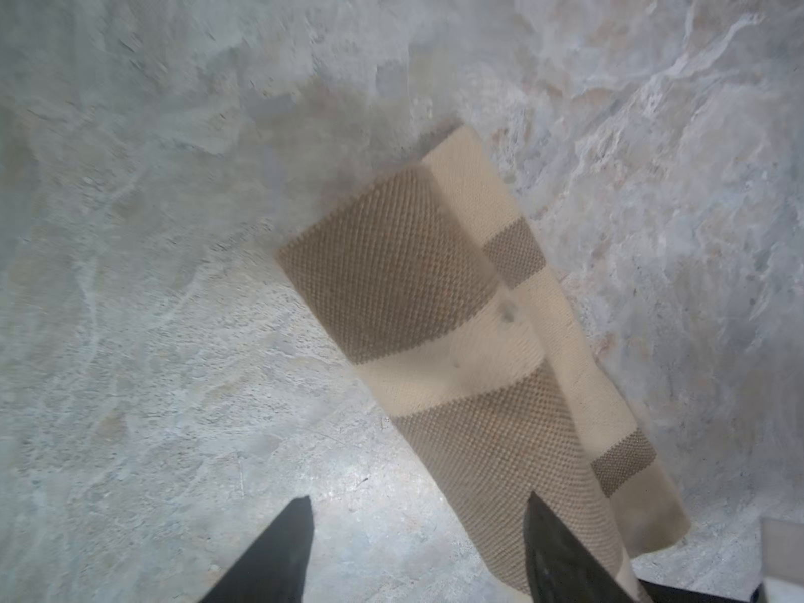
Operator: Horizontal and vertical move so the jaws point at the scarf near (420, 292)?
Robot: Left by 0.001 m, then up by 0.033 m.
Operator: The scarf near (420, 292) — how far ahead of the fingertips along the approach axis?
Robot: 0.063 m.
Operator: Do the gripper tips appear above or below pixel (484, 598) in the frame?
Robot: Above.
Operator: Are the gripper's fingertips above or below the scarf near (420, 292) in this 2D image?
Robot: Below.
